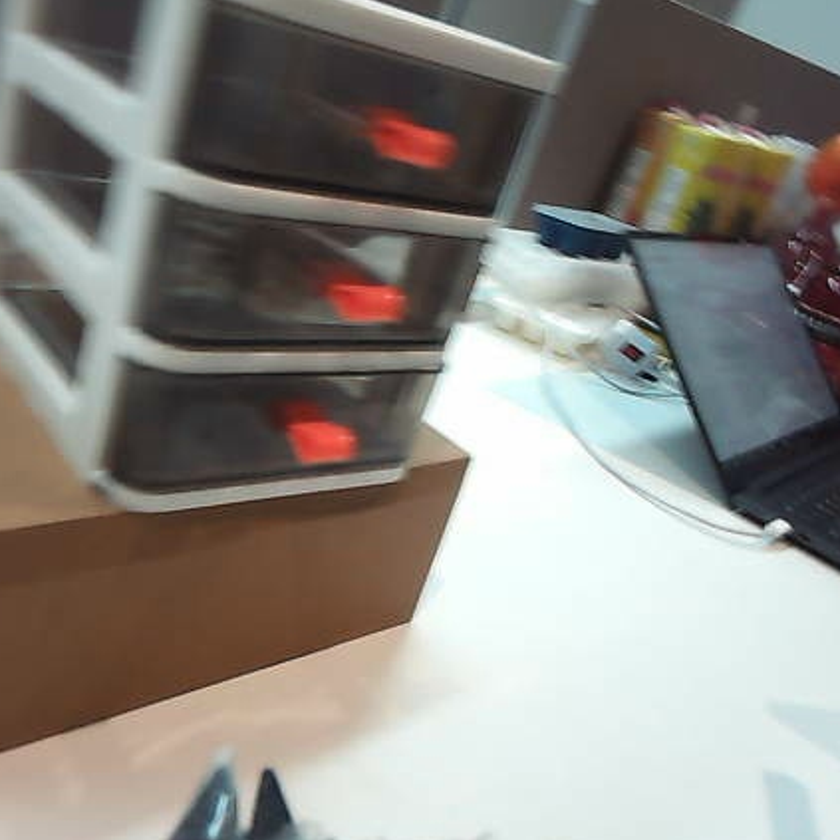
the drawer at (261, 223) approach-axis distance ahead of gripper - 8 inches.
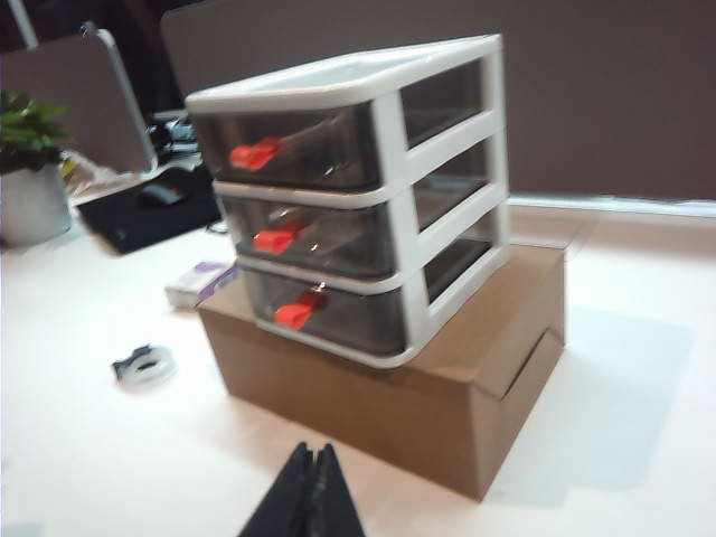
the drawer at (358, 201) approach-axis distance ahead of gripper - 7 inches.
